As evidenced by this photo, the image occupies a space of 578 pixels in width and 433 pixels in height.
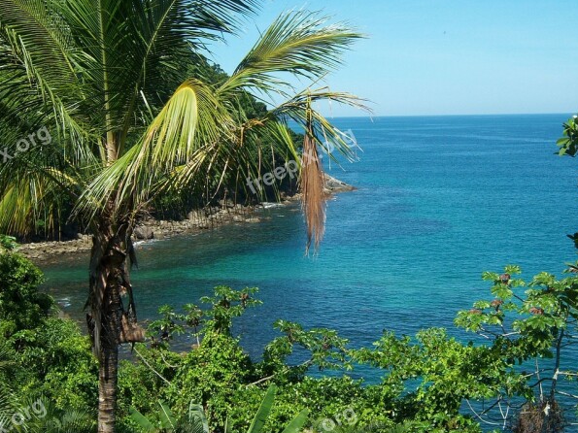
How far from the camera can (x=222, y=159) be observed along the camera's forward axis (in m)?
5.82

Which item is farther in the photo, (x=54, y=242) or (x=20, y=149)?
(x=54, y=242)

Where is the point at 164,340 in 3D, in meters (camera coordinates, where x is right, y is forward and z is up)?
(-2.47, 13.69, -2.46)

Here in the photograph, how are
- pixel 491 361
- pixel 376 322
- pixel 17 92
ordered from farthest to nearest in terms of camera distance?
pixel 376 322
pixel 491 361
pixel 17 92

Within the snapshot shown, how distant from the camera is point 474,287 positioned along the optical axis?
31.1 metres

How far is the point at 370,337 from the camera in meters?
24.4

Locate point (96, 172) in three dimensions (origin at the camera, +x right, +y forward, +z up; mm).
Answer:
(-1705, 6086, 395)

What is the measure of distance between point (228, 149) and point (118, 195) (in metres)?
1.02

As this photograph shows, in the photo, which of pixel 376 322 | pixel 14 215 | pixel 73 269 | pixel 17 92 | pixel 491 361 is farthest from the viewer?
pixel 73 269

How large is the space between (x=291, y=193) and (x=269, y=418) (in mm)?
52944

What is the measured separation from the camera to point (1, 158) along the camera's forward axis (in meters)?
5.81

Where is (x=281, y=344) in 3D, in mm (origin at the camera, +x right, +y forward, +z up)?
(-133, 12218, -2286)

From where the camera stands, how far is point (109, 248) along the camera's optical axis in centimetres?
599

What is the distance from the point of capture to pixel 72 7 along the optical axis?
6.04 metres

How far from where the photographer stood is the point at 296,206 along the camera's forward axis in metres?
59.3

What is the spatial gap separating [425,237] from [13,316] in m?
33.3

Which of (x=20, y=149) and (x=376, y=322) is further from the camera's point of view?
(x=376, y=322)

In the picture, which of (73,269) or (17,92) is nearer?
(17,92)

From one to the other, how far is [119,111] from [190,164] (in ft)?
3.48

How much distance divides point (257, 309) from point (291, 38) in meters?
23.7

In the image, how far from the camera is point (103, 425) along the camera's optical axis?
630 centimetres

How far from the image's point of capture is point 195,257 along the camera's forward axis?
3920cm

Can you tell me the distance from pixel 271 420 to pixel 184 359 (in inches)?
97.2
